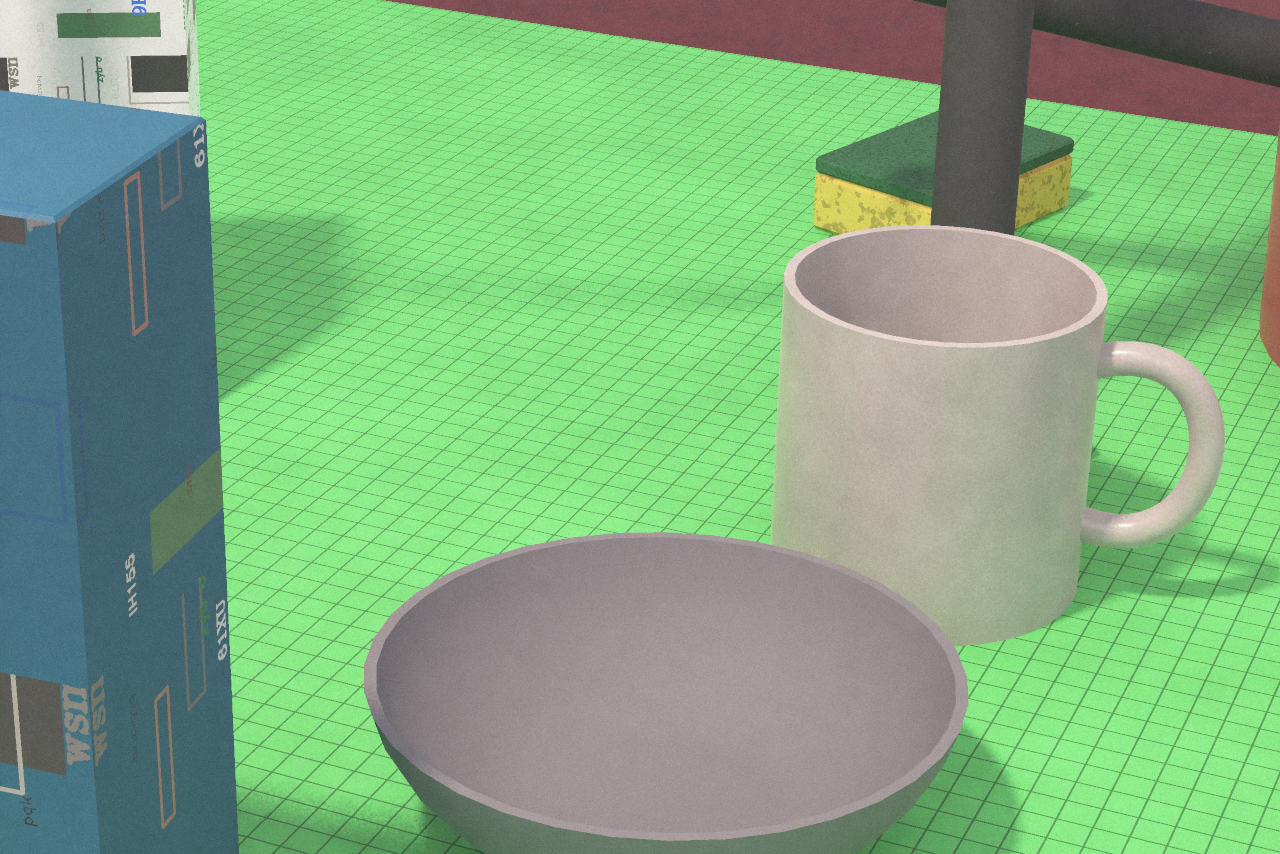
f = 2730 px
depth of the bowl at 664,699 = 71.9cm
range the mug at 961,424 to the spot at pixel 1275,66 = 25.2cm
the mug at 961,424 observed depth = 73.5cm
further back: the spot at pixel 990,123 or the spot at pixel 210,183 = the spot at pixel 210,183
